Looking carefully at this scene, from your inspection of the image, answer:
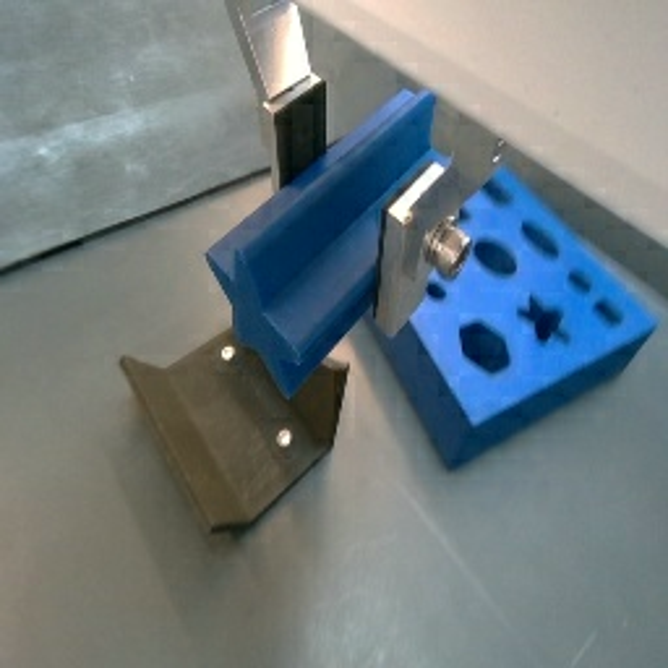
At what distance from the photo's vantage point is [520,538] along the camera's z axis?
293 millimetres

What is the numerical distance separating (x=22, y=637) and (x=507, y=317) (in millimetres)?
368

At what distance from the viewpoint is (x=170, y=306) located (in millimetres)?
364

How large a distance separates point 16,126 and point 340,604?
0.406 m

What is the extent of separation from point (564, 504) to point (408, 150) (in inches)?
10.72

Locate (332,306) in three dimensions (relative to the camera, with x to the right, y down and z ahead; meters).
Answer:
(0.002, -0.006, 0.112)

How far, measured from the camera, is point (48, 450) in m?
0.280

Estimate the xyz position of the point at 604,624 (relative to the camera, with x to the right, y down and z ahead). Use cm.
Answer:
(18.5, 14.6, 26.9)

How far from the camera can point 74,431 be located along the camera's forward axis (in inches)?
11.40

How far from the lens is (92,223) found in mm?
390

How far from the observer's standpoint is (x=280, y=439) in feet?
0.972

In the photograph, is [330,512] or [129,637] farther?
[330,512]

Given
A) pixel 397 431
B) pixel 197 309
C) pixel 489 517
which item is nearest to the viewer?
pixel 489 517

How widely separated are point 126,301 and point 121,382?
6.8 cm

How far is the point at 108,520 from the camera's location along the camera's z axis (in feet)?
0.856

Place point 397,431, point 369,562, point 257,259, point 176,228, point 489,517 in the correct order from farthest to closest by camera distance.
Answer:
point 176,228 → point 397,431 → point 489,517 → point 369,562 → point 257,259

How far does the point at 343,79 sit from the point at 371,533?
47.0 centimetres

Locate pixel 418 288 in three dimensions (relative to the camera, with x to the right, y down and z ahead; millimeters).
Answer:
(28, -10, 123)

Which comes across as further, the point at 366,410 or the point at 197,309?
the point at 197,309

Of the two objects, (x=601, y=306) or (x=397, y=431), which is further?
(x=601, y=306)

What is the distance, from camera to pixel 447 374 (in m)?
0.299

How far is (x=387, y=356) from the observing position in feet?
1.198

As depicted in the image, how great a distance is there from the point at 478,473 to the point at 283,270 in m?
0.260
